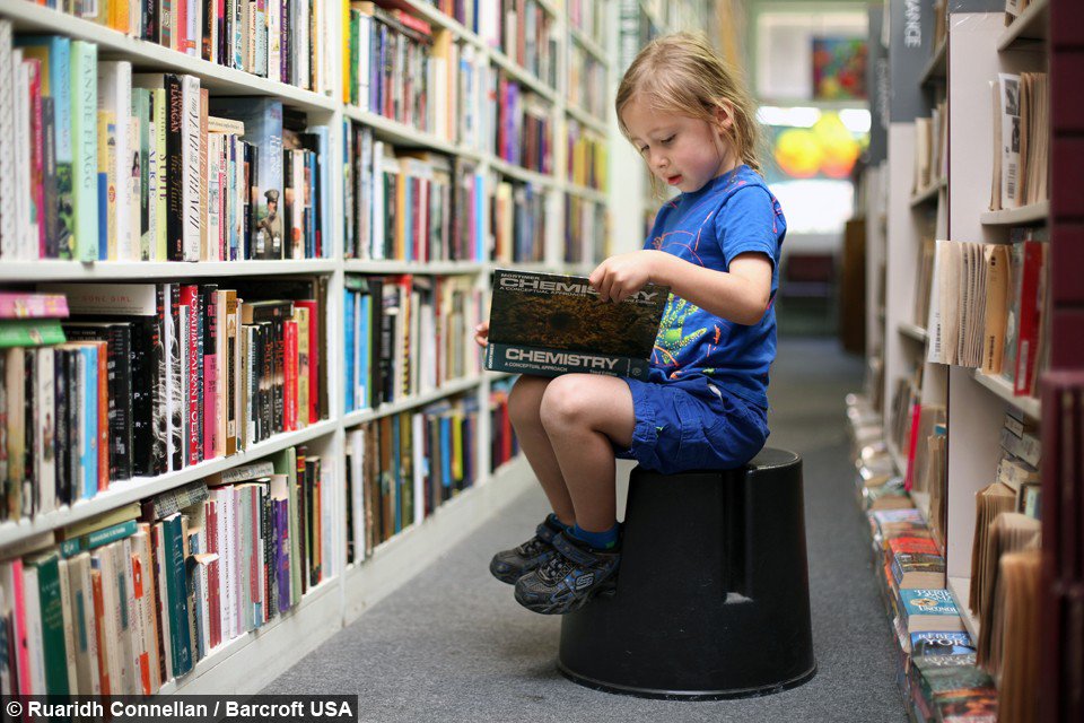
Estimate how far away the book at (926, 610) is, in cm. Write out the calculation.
Endpoints: (899, 612), (959, 611)
Actual span ≈ 8.6 cm
Apparent span = √((959 − 899)² + (612 − 611)²) = 60 px
Focal length ≈ 1120 px
Distance from the camera = focal length × actual span / apparent span = 1120 × 8.6 / 60 = 160.5 cm
